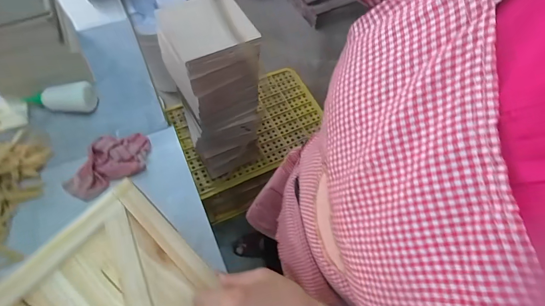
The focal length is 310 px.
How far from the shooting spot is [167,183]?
65.5 cm

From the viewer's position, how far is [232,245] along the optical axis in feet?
4.162

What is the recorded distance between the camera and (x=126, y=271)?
350 millimetres

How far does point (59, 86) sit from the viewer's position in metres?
0.692

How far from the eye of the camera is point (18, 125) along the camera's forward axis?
69.3 centimetres

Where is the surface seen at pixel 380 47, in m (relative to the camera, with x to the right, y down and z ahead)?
(0.063, -0.062, 0.184)

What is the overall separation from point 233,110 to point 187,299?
1.879ft

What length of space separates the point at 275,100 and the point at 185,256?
971 millimetres

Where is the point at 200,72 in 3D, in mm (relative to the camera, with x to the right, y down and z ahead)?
(-150, -169, 652)

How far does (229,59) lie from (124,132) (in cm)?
29.1

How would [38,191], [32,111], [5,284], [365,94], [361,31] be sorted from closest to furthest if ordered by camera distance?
[365,94] < [361,31] < [5,284] < [38,191] < [32,111]

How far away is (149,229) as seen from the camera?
14.53 inches

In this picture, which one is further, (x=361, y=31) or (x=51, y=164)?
(x=51, y=164)

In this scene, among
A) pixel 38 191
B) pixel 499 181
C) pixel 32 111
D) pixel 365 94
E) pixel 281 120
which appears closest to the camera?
pixel 499 181

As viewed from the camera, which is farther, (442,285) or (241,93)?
(241,93)

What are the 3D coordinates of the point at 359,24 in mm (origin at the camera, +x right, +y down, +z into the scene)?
(58, -85, 208)

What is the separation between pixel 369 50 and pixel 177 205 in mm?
534

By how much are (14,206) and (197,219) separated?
0.345m

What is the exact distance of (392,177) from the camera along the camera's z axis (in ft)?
0.556

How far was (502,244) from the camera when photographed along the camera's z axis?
0.127 meters

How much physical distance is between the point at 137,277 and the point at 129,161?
353mm

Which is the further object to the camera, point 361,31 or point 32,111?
point 32,111

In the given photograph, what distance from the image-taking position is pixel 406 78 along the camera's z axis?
169 mm
